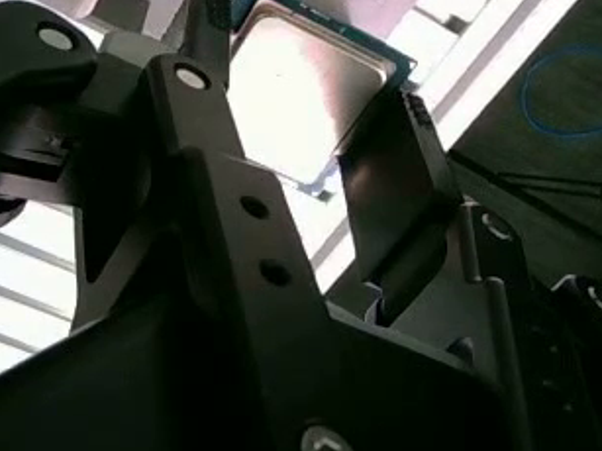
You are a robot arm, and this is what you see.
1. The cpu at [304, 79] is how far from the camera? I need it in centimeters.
Roughly 15.7cm.
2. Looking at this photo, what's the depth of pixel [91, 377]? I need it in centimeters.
Roughly 7.0cm.
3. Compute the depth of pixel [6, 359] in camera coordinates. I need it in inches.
Roughly 20.1in.
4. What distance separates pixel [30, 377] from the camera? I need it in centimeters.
Roughly 6.7cm.
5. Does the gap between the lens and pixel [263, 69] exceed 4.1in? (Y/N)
Y.
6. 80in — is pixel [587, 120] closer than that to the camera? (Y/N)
Y.
